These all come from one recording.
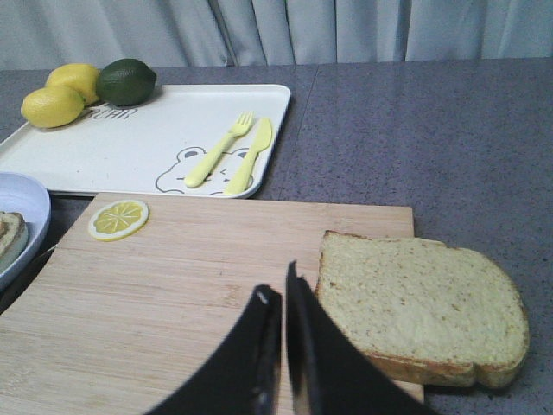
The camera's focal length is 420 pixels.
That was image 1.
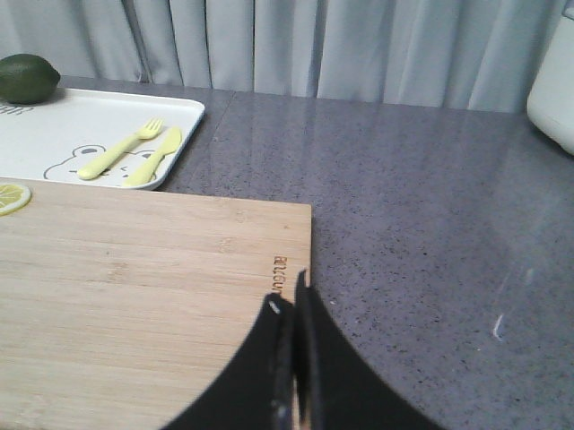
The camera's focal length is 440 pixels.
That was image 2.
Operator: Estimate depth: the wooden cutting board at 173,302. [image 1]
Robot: 0.343 meters.
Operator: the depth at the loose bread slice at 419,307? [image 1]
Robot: 0.295 meters.
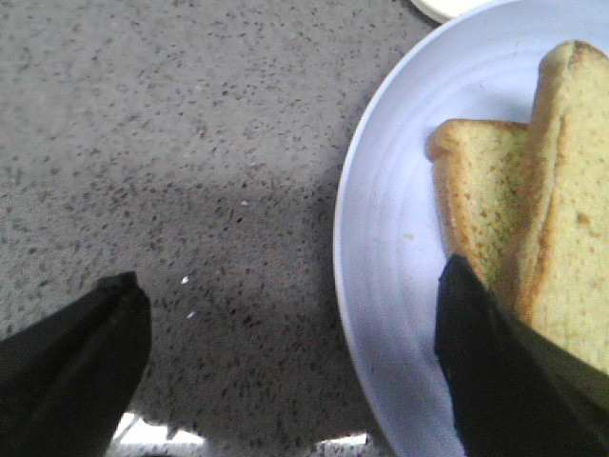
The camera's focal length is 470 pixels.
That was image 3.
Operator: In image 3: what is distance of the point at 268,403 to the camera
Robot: 0.174 meters.
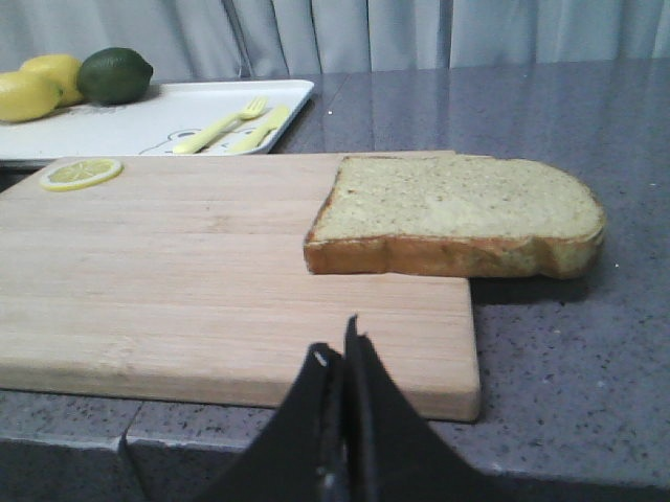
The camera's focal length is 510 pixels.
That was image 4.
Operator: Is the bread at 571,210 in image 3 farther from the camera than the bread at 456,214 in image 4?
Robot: No.
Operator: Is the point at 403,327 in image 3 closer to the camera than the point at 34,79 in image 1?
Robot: Yes.
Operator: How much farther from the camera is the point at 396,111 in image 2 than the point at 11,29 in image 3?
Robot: 0.517 meters.
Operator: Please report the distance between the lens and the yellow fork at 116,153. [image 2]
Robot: 0.500 meters.
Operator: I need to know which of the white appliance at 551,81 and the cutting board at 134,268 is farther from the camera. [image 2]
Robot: The white appliance.
